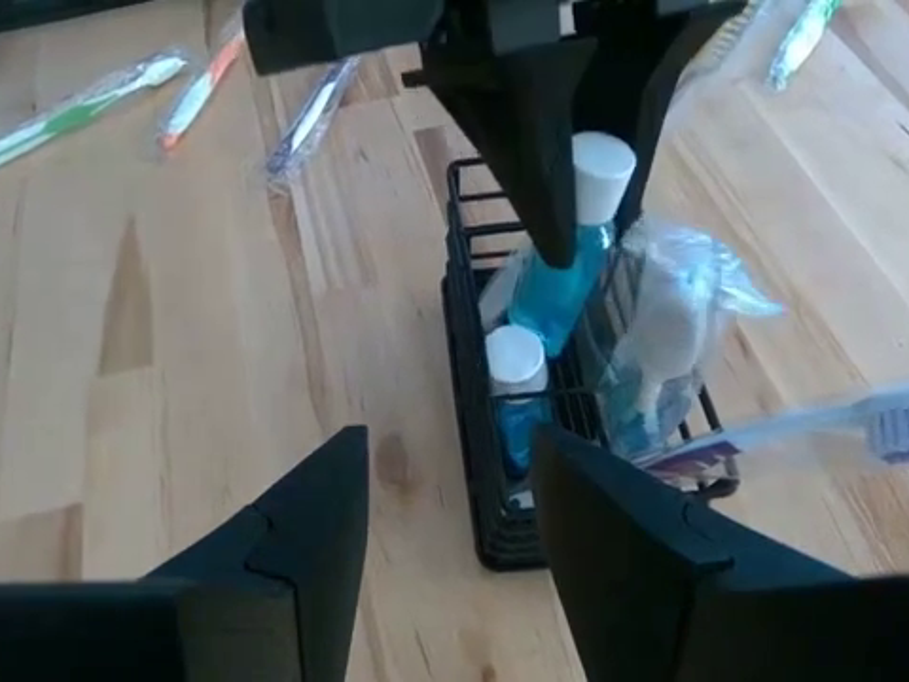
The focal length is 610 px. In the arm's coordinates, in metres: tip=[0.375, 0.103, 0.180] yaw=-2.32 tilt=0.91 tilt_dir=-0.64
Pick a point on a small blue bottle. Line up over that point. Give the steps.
Small blue bottle: pixel (553, 290)
Spot straight below the gripper: (482, 600)
Gap right in the picture ≈ 0.032 m
Gap up in the picture ≈ 0.084 m
Picture right, in the arm's axes = (cos(yaw), sin(yaw)) = (cos(-2.32), sin(-2.32)) = (-0.681, -0.732)
Picture up, in the arm's axes = (-sin(yaw), cos(yaw)) = (0.732, -0.681)
Move = gap right × picture right + gap up × picture up = 0.032 × (-0.681, -0.732) + 0.084 × (0.732, -0.681) = (0.040, -0.081) m
Goal = tip + move = (0.375, 0.103) + (0.040, -0.081) = (0.415, 0.022) m
Distance to move = √(0.040² + (-0.081)²) = 0.090 m
Lined up before the move (within 0.02 m)? 0.090 ≥ 0.02, so no
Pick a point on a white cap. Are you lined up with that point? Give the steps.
White cap: pixel (605, 158)
Spot straight below the gripper: (482, 600)
Gap right in the picture ≈ 0.047 m
Gap up in the picture ≈ 0.104 m
Picture right, in the arm's axes = (cos(yaw), sin(yaw)) = (cos(-2.32), sin(-2.32)) = (-0.681, -0.732)
Picture up, in the arm's axes = (-sin(yaw), cos(yaw)) = (0.732, -0.681)
Move = gap right × picture right + gap up × picture up = 0.047 × (-0.681, -0.732) + 0.104 × (0.732, -0.681) = (0.044, -0.105) m
Goal = tip + move = (0.375, 0.103) + (0.044, -0.105) = (0.419, -0.002) m
Distance to move = √(0.044² + (-0.105)²) = 0.114 m
Lined up (within 0.02 m)? 0.114 ≥ 0.02, so no
